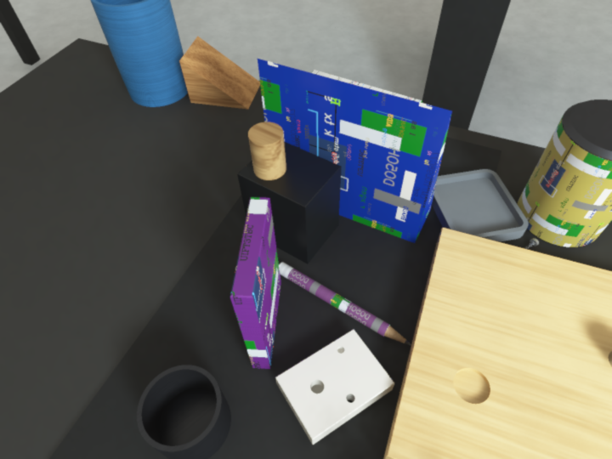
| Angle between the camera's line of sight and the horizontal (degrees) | 52° |
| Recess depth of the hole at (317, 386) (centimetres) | 1 centimeter |
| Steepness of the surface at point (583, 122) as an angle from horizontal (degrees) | 0° |
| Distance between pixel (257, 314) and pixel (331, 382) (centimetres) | 9 centimeters |
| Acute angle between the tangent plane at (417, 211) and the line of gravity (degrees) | 1° |
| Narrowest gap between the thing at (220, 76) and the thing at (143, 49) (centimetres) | 1 centimeter |
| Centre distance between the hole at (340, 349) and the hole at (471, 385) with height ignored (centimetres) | 9 centimeters |
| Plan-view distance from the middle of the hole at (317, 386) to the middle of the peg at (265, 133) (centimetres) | 16 centimeters |
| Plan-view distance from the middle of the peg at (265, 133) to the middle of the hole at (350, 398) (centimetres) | 17 centimeters |
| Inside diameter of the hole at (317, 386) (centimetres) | 1 centimeter |
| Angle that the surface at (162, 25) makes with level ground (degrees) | 90° |
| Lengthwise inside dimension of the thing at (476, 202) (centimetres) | 7 centimeters |
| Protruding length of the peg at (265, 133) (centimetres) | 4 centimeters |
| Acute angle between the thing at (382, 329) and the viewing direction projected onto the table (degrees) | 53° |
